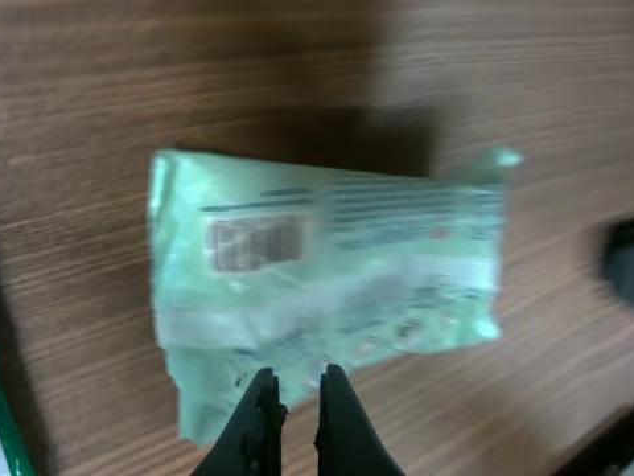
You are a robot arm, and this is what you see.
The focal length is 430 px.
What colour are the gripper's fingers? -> Black
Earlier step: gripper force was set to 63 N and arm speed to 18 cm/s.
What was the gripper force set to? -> The gripper force was set to 63 N.
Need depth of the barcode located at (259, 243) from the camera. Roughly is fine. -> 0.11 meters
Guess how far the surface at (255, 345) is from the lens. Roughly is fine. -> 0.12 meters
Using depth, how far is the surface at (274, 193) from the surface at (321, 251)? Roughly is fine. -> 0.02 meters
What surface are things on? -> A brown wood-grain surface
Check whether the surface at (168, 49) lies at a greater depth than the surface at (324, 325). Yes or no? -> No
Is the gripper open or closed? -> The gripper is slightly open.
